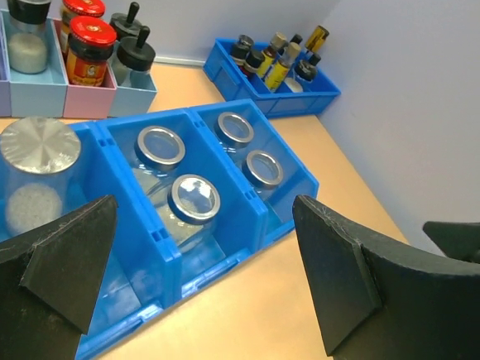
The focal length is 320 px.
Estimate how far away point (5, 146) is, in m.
0.283
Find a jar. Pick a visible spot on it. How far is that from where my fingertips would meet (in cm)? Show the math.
Where the fingertips would meet: pixel (204, 201), depth ≈ 14.9 cm
Jar: pixel (93, 37), depth ≈ 45.8 cm
Forward = object depth - fingertip depth = 45.8 - 14.9 = 30.9 cm
Right of the fingertips ≈ -17.1 cm
Down from the fingertips ≈ -19.9 cm
Straight-line distance = √(forward² + right² + down²) = √(30.9² + (-17.1)² + (-19.9)²) = 40.5 cm
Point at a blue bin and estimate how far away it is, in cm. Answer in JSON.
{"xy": [284, 103], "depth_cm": 76.5}
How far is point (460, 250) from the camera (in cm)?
36.9
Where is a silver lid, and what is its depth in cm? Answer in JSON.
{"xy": [37, 145], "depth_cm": 29.7}
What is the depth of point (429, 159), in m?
0.728
